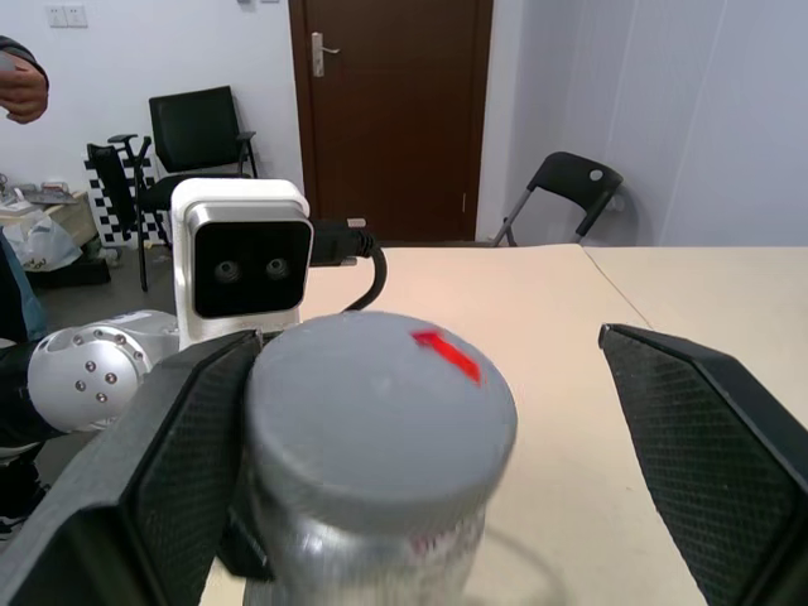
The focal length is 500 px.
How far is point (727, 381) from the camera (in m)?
0.069
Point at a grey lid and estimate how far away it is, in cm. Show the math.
Position in the image: (374, 438)
Edges: (248, 423), (515, 423)
Span in pixels = 515 - 248 = 267 px
Physical span ~ 4.6 cm
Depth = focal length * physical span / span in pixels = 500 * 4.6 / 267 = 8.6 cm
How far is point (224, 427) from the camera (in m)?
0.077
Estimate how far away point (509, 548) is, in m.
0.287
